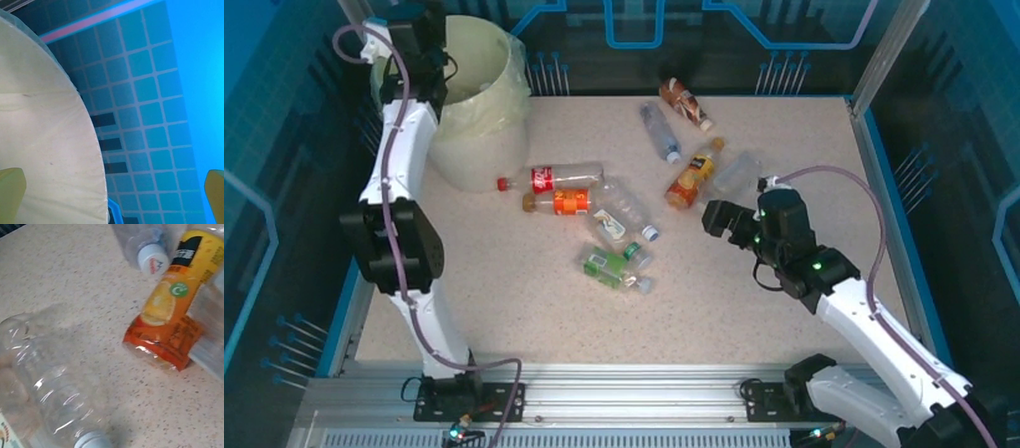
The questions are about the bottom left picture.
the juice bottle near <185, 286> distance from viewpoint - 280 millimeters
the spot at pixel <167, 340> z distance from camera - 270 millimeters
the spot at pixel <132, 324> z distance from camera - 293 millimeters
the spot at pixel <96, 390> ↔ the spot at pixel <132, 324> distance - 93 millimeters
viewer distance to the spot at pixel <159, 343> - 269 millimeters
dist the juice bottle near <185, 286> to the spot at pixel <101, 245> - 226 millimeters
3D dist the spot at pixel <159, 343> to the spot at pixel <152, 236> - 147 millimeters
the spot at pixel <101, 245> camera range - 476 millimeters
